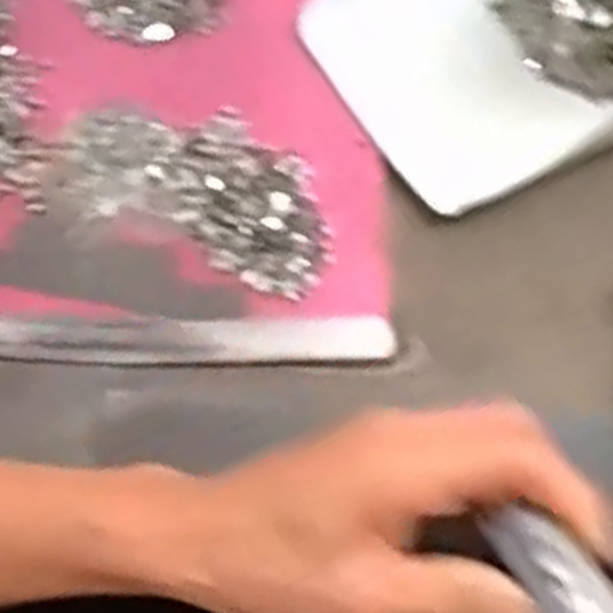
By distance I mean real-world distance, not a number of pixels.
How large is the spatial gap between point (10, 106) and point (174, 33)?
0.098 m

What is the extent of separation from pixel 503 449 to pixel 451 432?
0.016m

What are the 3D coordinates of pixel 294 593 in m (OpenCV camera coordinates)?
(-0.004, 0.091, 0.356)

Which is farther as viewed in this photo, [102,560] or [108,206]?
[108,206]

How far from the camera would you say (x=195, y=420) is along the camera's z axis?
50.1cm

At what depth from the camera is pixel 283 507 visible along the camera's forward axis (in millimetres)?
357

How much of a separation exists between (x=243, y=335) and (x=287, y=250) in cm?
4.6

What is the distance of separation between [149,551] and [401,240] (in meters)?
0.220

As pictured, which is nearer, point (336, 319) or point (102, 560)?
point (102, 560)

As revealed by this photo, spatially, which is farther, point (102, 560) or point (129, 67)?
point (129, 67)

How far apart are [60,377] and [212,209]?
0.108m

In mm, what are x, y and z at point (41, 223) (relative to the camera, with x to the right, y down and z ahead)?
(-127, -40, 525)

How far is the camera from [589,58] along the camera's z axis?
58.2 cm

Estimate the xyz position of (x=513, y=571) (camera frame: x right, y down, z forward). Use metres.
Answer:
(0.064, 0.083, 0.364)

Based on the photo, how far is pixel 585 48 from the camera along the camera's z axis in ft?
1.911

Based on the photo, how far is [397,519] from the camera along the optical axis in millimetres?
356

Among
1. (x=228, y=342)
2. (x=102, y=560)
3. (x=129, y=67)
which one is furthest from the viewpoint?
(x=129, y=67)

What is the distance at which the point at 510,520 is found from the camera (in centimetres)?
36.3

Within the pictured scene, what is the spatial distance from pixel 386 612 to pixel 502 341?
19.6 centimetres

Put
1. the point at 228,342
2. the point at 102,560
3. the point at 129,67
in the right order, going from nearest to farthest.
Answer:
the point at 102,560, the point at 228,342, the point at 129,67

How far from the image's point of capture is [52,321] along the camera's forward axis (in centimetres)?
50.2

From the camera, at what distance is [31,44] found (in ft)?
1.873

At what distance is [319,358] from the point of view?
507 mm
